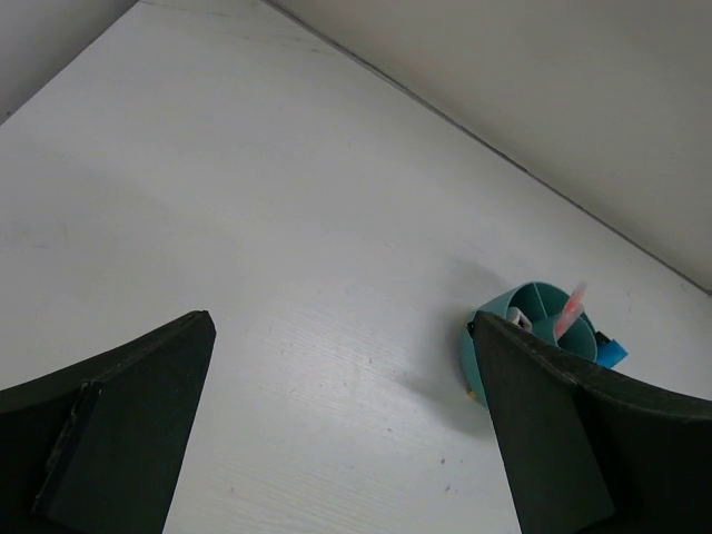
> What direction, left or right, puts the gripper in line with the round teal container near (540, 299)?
right
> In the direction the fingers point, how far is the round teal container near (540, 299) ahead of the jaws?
20.1cm
